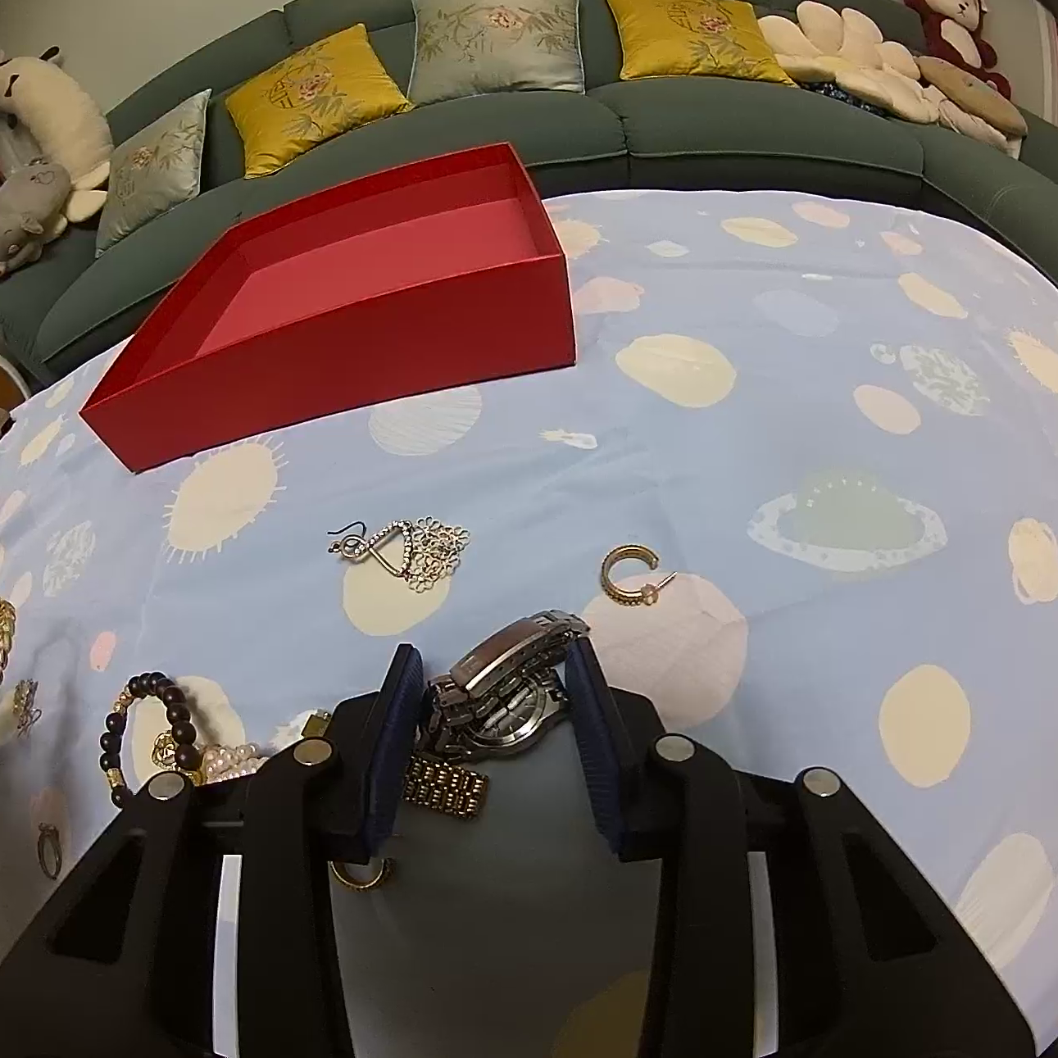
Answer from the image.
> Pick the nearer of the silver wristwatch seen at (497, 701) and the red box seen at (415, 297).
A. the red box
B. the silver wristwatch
B. the silver wristwatch
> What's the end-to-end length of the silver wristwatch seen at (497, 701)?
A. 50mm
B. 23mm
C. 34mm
A. 50mm
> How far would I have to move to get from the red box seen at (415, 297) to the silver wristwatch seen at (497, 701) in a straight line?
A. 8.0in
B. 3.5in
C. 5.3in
C. 5.3in
